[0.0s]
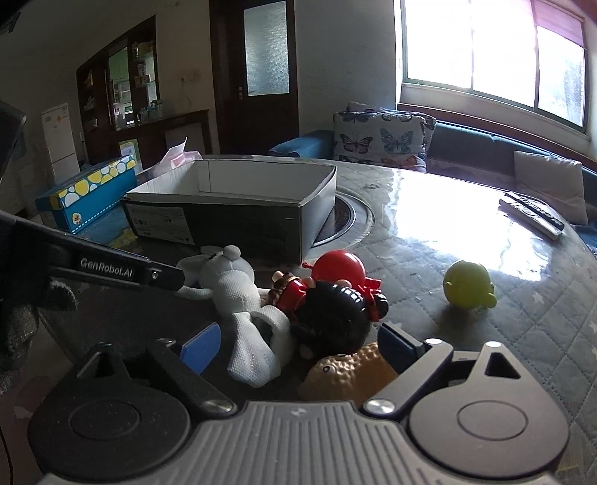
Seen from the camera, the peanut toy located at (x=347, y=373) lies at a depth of 0.5 feet.
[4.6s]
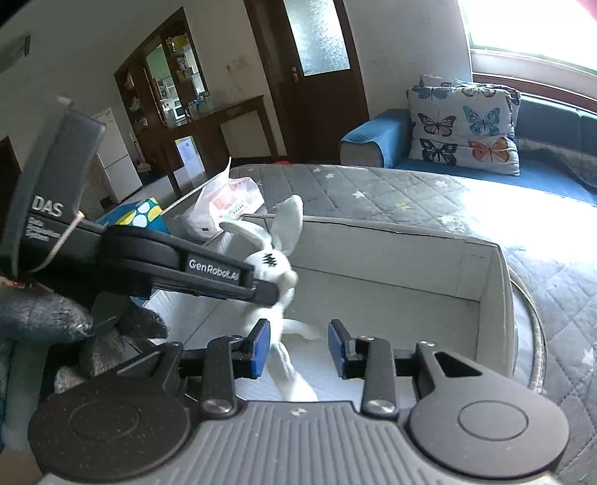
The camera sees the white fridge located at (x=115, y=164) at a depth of 10.4 feet.
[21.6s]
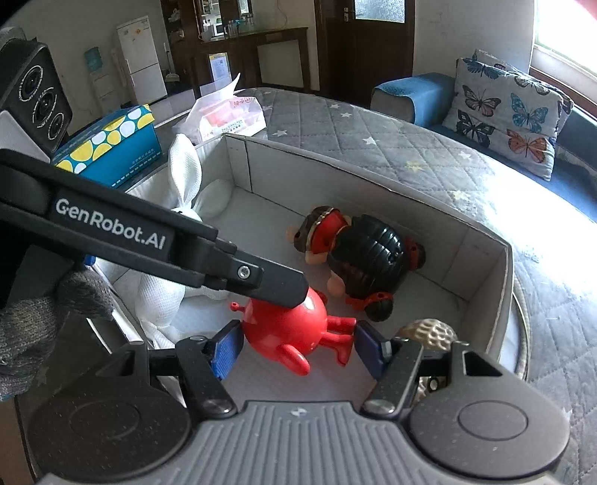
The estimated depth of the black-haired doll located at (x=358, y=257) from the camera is 0.6 feet.
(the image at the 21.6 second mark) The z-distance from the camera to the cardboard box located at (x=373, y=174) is 0.6 feet.
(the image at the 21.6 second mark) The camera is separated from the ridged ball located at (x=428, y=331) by 0.4 feet.
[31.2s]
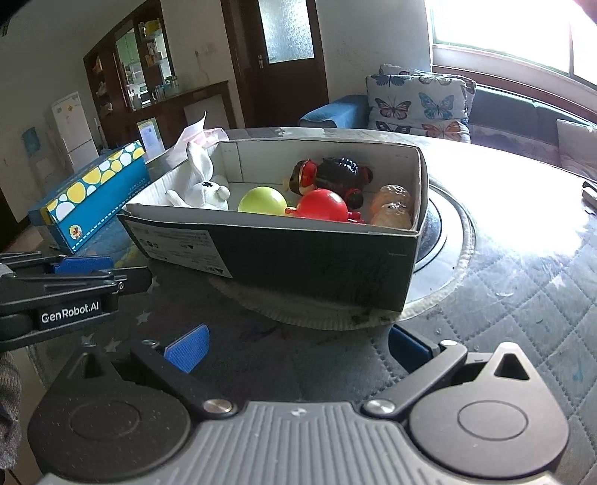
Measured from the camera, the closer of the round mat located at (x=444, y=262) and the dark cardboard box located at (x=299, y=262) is the dark cardboard box.
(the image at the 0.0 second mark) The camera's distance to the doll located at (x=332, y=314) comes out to 0.6 feet.
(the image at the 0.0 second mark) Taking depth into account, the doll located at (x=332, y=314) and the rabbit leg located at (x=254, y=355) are 0.2 feet apart.
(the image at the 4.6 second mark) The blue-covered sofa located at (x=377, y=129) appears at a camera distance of 4.0 feet.
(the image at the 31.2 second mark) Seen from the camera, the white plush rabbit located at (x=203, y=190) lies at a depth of 0.9 feet.
